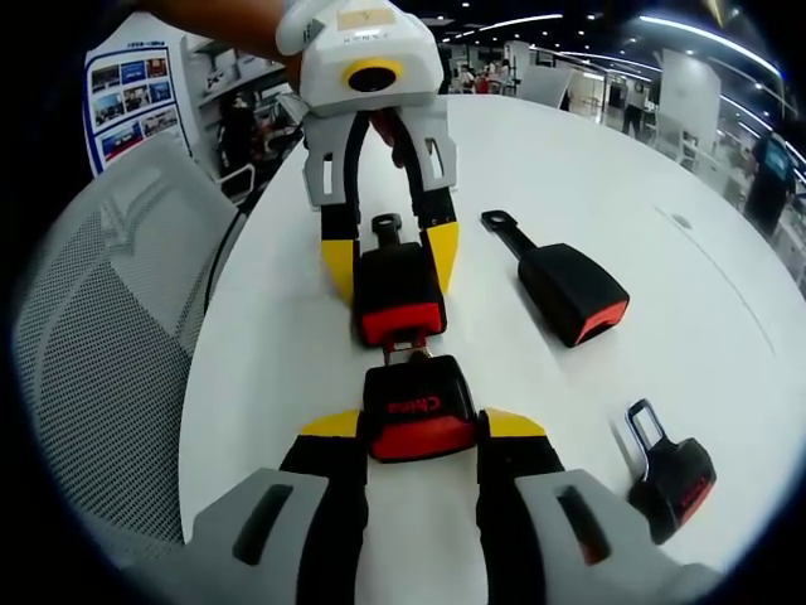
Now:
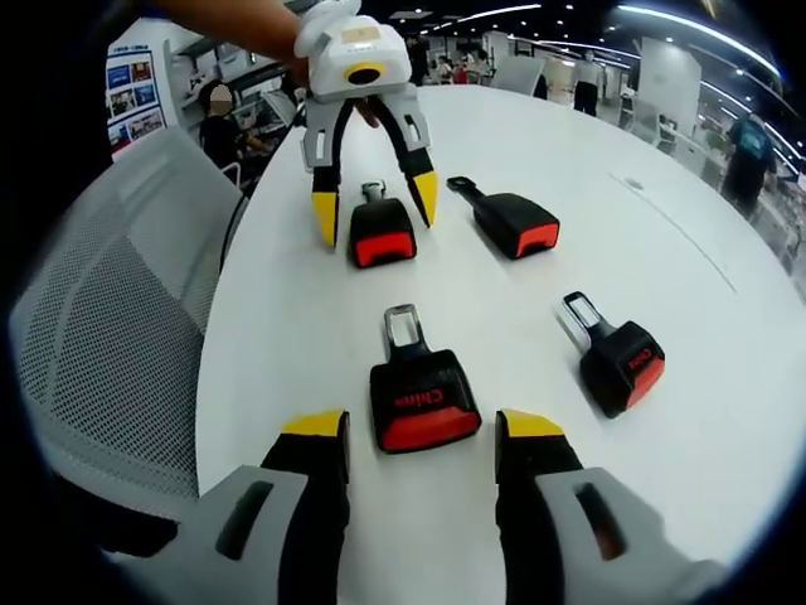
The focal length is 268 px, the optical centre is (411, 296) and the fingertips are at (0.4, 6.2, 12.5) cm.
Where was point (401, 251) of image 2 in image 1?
[425, 325]
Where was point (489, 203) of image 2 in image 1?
[540, 261]
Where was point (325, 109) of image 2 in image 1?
[331, 124]
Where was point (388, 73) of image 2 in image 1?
[408, 76]
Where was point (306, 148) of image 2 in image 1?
[309, 180]
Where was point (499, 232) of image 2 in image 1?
[553, 305]
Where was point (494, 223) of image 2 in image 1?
[546, 291]
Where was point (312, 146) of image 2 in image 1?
[318, 178]
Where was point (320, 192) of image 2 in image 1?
[330, 239]
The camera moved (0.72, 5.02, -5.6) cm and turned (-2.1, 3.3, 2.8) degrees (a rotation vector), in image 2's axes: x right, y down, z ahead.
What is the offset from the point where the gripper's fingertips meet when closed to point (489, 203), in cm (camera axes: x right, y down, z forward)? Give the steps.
Match in image 1: (540, 261)
Lens distortion: too large to triangulate
Depth ≈ 22.7 cm
Right of the camera ≈ 7.1 cm
Down from the camera ≈ -8.5 cm
From the fingertips = (right, down, depth) − fingertips = (7.1, -8.5, 22.7) − (0.4, 6.2, 12.5) = (6.7, -14.7, 10.2) cm
If I closed now, would that point be between the fingertips? no
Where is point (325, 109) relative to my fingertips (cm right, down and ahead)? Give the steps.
Match in image 1: (331, 124)
Lens distortion: too large to triangulate
Depth ≈ 17.7 cm
Right of the camera ≈ -7.3 cm
Down from the camera ≈ -15.9 cm
From the fingertips = (right, down, depth) − fingertips = (-7.3, -15.9, 17.7) − (0.4, 6.2, 12.5) = (-7.7, -22.1, 5.2) cm
If I closed now, would that point be between the fingertips? no
